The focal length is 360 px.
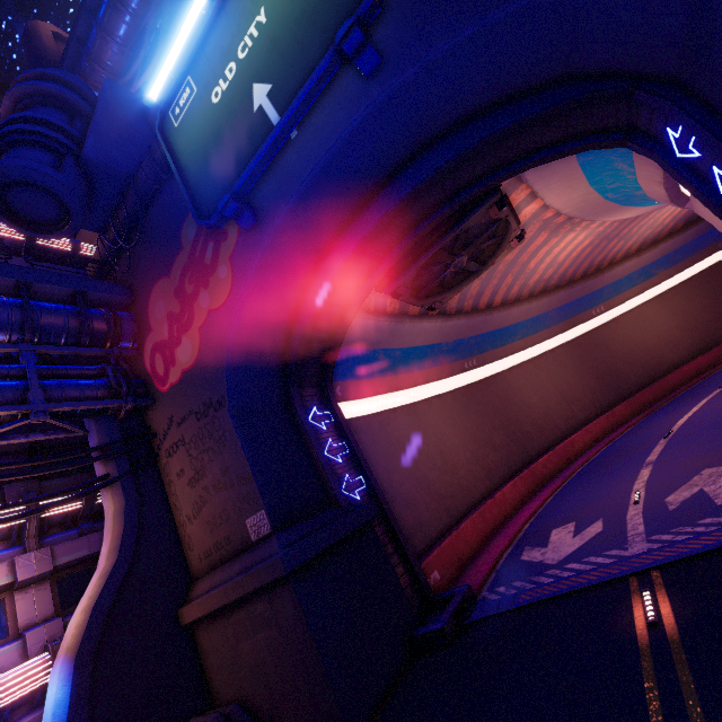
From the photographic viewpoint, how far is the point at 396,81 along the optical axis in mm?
8258

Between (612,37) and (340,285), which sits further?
(340,285)

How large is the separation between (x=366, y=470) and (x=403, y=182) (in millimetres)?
10154

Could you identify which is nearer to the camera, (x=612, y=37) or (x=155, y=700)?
(x=612, y=37)

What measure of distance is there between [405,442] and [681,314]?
32.3 metres

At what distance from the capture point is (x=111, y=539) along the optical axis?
36.0ft

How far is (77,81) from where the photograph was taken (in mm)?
14859

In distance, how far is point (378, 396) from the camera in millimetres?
19328

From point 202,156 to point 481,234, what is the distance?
437 inches

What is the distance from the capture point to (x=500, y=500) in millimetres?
19250

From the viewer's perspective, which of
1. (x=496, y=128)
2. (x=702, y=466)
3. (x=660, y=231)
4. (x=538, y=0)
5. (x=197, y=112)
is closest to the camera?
(x=538, y=0)

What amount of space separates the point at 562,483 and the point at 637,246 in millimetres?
24077

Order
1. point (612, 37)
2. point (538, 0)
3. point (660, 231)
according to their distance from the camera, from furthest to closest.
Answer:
point (660, 231) > point (612, 37) > point (538, 0)

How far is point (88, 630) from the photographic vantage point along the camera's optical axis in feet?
30.7

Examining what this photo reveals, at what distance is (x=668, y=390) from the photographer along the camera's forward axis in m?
29.9

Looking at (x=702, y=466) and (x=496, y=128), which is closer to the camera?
(x=496, y=128)

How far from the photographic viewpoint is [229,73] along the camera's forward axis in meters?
10.6

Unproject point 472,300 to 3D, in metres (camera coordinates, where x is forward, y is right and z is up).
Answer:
(23.31, 7.18, 3.90)

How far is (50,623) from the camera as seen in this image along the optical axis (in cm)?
1117

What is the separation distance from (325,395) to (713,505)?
40.3 feet

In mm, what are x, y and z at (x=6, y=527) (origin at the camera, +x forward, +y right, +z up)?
(11633, -11433, -5362)

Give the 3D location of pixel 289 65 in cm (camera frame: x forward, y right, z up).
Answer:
(922, -183, 753)

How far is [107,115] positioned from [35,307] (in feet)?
29.9
